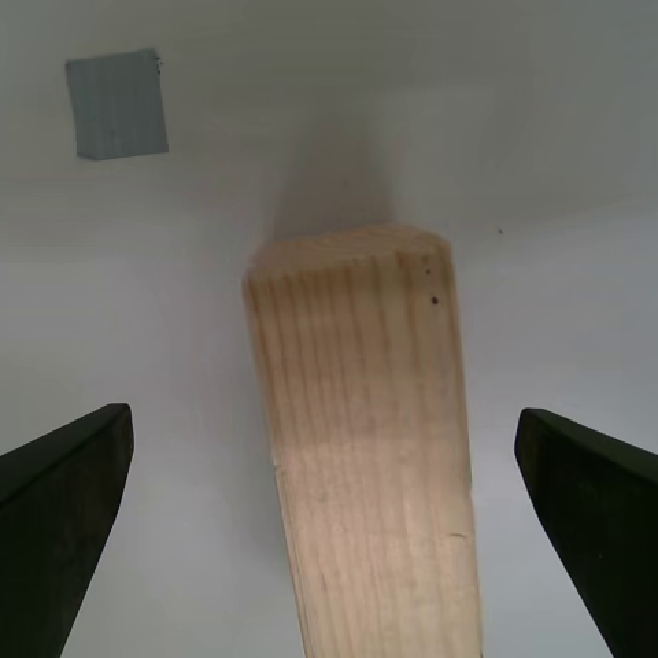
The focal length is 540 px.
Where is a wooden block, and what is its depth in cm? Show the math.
Position in the image: (354, 318)
Edge pixels: (273, 454), (467, 438)
Apparent span = √((467 - 273)² + (454 - 438)²) = 195 px
Physical span ≈ 3.3 cm
Depth = focal length · physical span / apparent span = 540 · 3.3 / 195 = 9.1 cm
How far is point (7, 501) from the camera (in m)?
0.066
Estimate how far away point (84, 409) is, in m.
0.156
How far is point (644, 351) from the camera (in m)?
0.147
